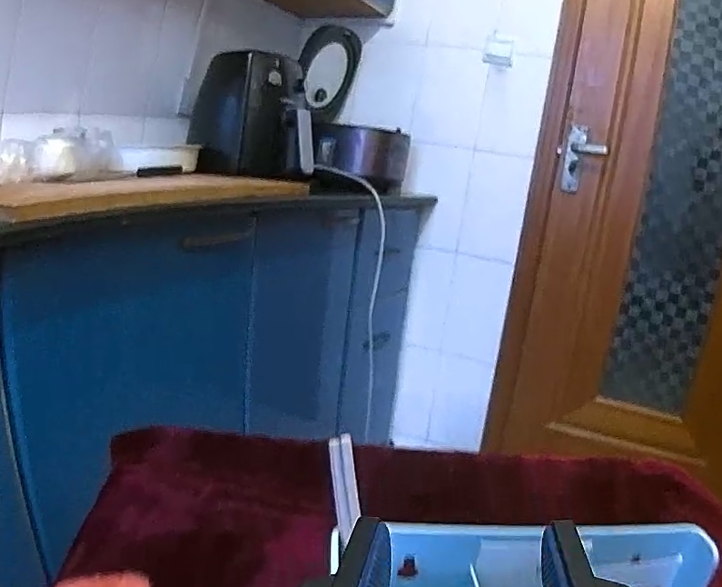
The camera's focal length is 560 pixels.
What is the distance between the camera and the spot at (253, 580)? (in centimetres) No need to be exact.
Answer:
About 33 centimetres
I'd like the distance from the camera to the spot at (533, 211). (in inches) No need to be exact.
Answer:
About 57 inches
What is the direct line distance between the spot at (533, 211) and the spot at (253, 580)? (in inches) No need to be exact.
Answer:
About 51 inches
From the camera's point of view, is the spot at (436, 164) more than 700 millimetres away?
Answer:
Yes
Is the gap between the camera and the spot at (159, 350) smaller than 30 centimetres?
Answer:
No
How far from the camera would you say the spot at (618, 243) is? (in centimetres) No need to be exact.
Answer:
About 135 centimetres
